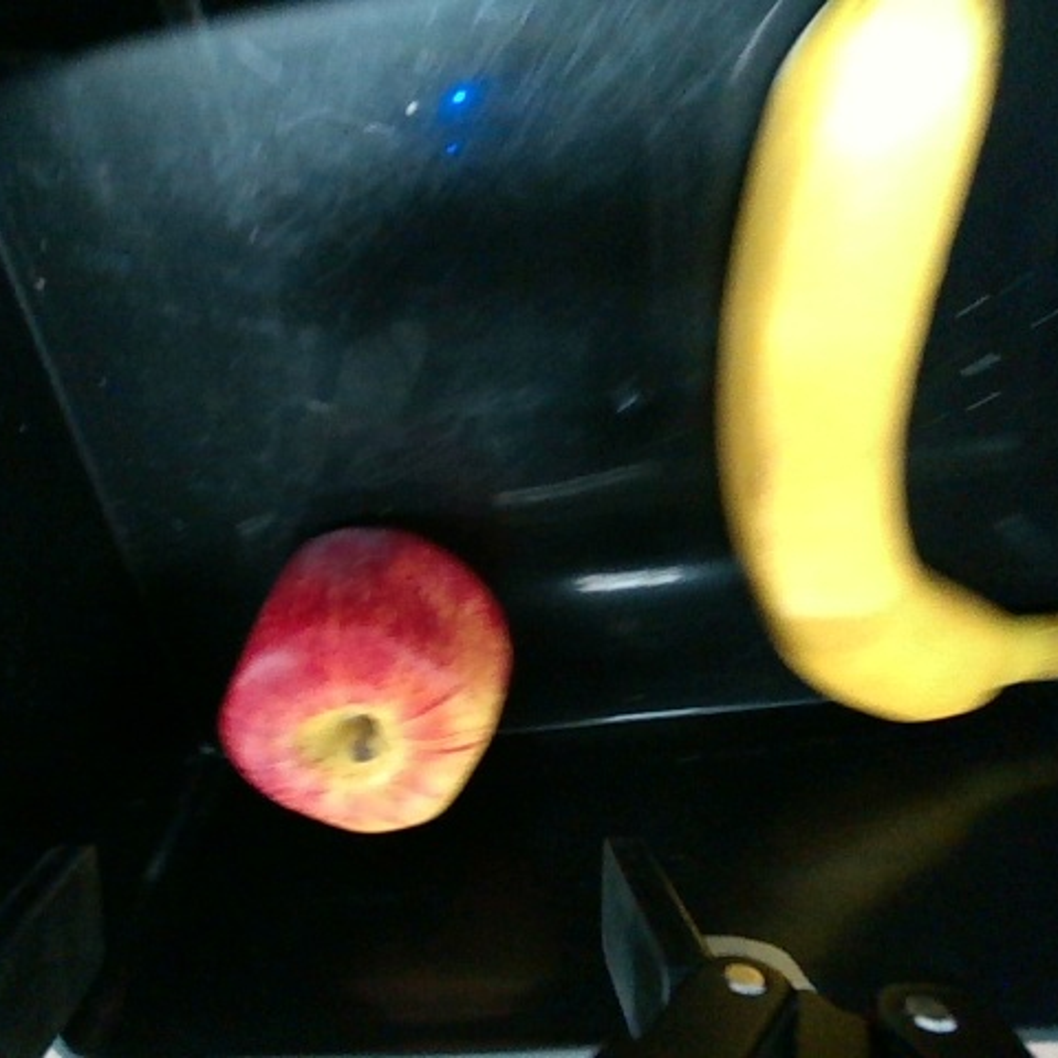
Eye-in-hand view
Is a right pan the correct fix for the red apple seen at (369,682) being off-centre? Return JSON.
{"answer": "no"}
In standard image pixel coordinates, would the check x(the banana seen at (845,375)) < x(the red apple seen at (369,682)) pass? Return JSON.
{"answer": "no"}
